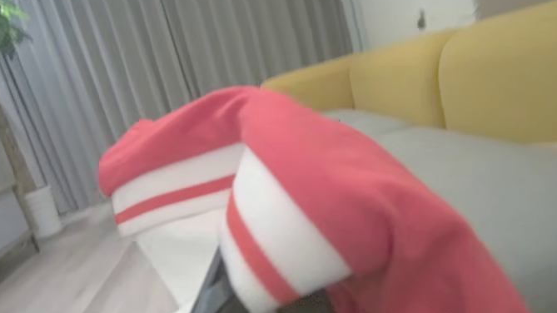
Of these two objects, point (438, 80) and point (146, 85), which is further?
point (146, 85)

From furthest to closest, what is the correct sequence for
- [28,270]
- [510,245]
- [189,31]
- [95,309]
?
[189,31] > [28,270] > [95,309] > [510,245]

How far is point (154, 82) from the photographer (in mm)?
3634

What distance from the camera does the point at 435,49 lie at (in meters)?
1.646

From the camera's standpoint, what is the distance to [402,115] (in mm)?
2011

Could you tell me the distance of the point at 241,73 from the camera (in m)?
3.703

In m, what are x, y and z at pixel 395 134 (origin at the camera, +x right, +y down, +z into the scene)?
(0.436, -0.080, 1.541)

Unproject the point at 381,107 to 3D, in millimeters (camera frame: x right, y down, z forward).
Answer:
(569, -265, 2299)

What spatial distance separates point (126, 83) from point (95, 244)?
1668 millimetres

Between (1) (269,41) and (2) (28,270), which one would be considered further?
(1) (269,41)

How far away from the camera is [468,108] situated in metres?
1.457

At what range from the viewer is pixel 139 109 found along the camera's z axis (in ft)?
11.884

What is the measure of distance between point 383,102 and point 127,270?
158.0 cm

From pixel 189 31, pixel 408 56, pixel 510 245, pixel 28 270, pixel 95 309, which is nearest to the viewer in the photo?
pixel 510 245

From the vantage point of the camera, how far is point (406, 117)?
1.971m

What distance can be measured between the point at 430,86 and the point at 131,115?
8.928 feet

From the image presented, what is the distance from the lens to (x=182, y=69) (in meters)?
3.644

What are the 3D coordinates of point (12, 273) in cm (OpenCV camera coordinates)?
(-163.0, 71.4, 234.8)

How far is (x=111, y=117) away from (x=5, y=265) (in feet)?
5.160

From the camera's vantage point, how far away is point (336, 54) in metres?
3.756

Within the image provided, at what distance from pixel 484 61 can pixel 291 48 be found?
2.554 m

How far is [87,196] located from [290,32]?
239.7 centimetres

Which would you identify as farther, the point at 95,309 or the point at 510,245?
the point at 95,309
